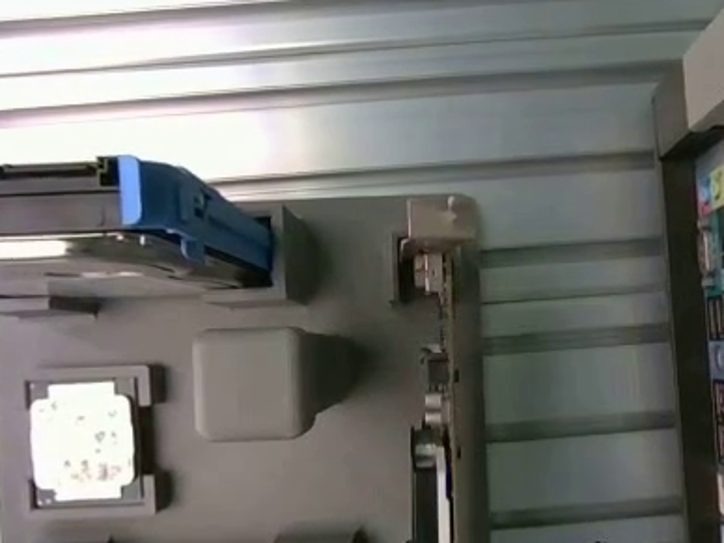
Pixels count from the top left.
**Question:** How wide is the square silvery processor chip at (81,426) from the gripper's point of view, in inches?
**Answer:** Around 1.7in across.

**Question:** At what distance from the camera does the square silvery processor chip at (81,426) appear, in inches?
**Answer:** Somewhere near 12.2in.

